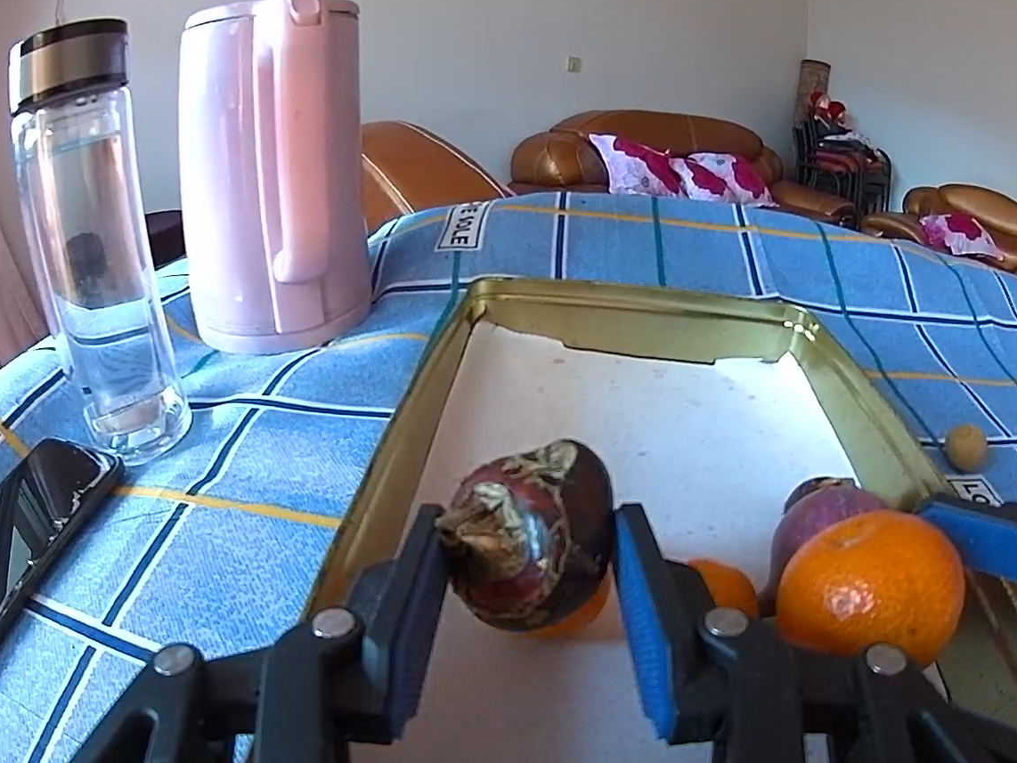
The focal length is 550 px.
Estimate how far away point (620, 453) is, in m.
0.24
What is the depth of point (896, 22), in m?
2.81
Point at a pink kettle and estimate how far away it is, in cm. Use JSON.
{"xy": [271, 129], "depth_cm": 24.5}
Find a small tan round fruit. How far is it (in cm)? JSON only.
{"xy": [969, 447], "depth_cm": 22.5}
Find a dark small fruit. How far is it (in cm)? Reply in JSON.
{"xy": [528, 523], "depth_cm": 10.8}
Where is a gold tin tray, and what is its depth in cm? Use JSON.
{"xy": [622, 314], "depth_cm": 30.6}
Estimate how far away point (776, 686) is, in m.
0.06
